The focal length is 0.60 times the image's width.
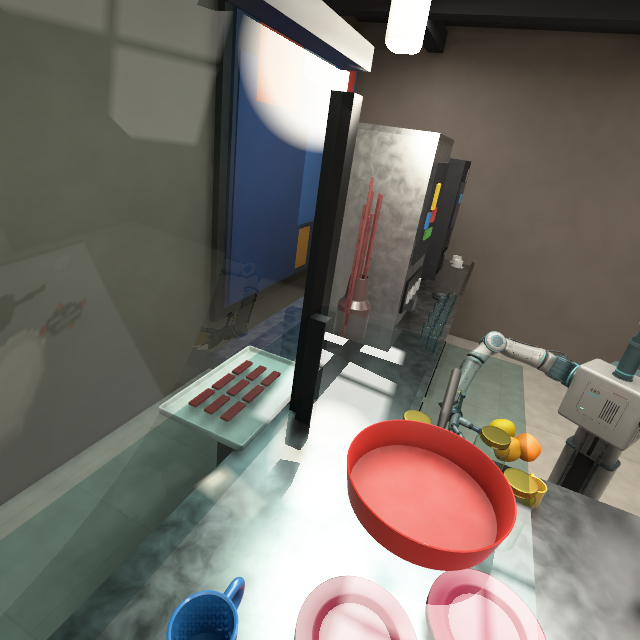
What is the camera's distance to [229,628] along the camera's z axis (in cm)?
40.8

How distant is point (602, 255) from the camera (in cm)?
383.1

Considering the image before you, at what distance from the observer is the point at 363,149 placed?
2097mm

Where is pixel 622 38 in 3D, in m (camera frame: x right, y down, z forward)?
(2.500, -2.326, 3.288)

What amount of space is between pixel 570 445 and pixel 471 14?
279.9 cm

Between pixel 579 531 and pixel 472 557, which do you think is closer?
pixel 472 557

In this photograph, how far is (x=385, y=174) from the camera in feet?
6.865

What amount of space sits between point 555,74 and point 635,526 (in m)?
3.802

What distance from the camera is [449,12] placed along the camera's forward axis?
2751mm

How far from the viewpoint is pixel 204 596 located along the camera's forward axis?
1.332 ft

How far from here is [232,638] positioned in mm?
373

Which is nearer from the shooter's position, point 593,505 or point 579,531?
point 579,531

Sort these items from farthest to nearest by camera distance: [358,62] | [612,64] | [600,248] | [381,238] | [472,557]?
[600,248] → [612,64] → [381,238] → [358,62] → [472,557]

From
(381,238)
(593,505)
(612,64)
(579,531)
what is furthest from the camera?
(612,64)

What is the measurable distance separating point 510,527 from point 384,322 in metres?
1.843

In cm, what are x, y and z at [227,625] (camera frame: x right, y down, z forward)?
(-9.6, 31.6, 41.1)

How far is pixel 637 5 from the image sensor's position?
2.369m

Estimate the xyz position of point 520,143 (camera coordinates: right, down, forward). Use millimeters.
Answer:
(1920, -1690, 3809)

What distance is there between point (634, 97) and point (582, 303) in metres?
1.842

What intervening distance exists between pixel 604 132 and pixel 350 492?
4291 mm

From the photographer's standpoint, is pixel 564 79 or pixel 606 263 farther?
pixel 606 263

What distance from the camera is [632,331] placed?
3.934 m

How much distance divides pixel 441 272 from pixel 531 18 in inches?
74.94
